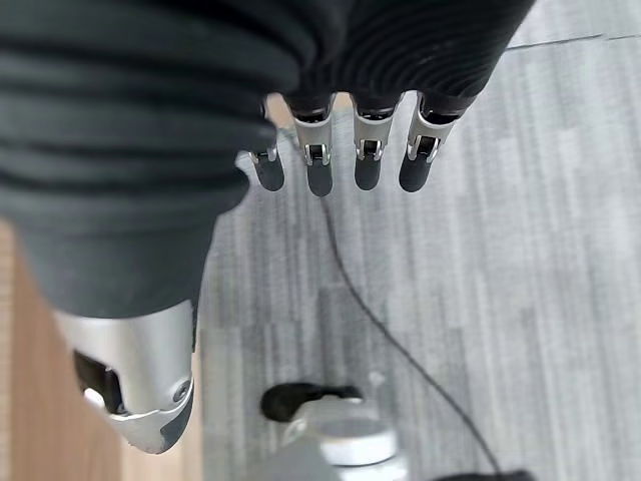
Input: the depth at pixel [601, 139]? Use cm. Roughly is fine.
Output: 55 cm
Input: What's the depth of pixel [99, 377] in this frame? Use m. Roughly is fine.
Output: 0.06 m
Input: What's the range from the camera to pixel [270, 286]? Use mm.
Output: 617 mm
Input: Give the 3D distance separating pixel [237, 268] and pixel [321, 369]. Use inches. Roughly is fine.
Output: 10 in
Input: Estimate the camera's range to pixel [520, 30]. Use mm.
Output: 592 mm
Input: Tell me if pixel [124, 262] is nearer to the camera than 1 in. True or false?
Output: false
